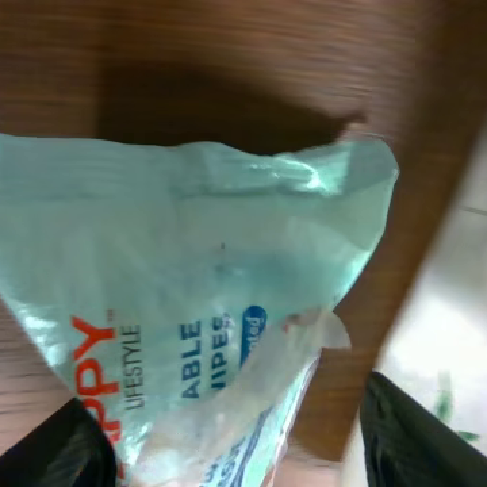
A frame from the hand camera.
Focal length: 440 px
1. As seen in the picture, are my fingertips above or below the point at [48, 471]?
Above.
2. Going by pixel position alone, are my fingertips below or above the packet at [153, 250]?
Below.
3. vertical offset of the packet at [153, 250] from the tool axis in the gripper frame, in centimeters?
3.2 cm up.
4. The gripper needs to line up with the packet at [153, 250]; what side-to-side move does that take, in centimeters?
1.7 cm to the left.
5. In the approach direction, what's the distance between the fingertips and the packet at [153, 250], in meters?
Roughly 0.008 m.
